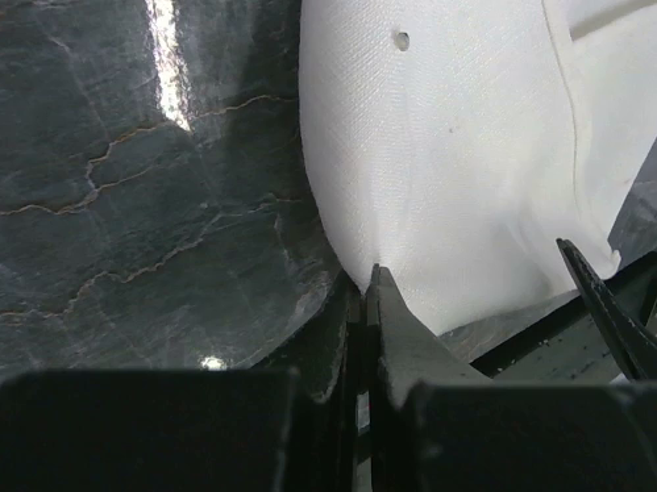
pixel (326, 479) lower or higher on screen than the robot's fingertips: lower
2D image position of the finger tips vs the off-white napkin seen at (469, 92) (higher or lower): lower
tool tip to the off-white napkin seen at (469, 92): 7.7 centimeters
